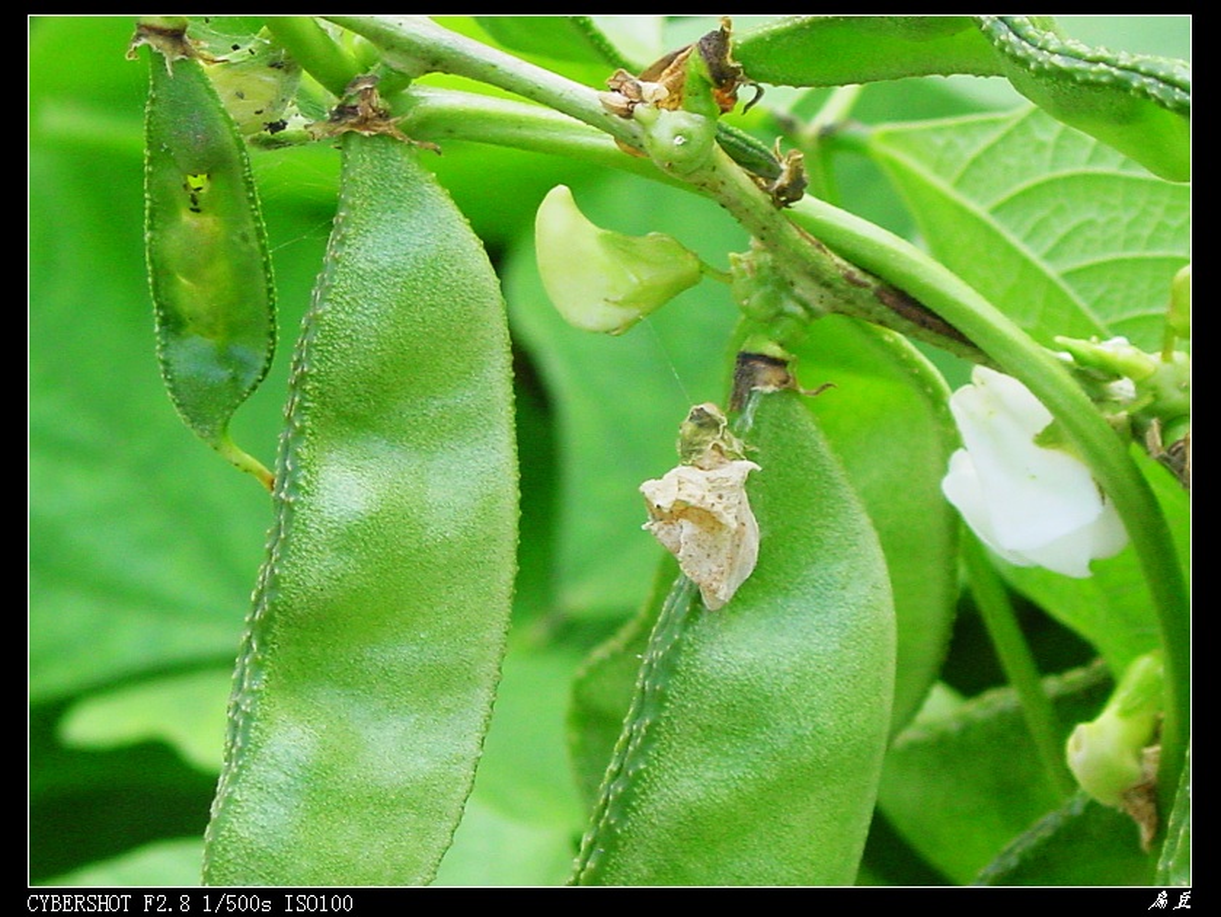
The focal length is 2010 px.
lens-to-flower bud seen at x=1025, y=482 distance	0.160m
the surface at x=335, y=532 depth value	0.144m
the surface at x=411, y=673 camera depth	0.145m
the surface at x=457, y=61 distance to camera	0.143m
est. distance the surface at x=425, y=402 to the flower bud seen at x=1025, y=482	0.049m
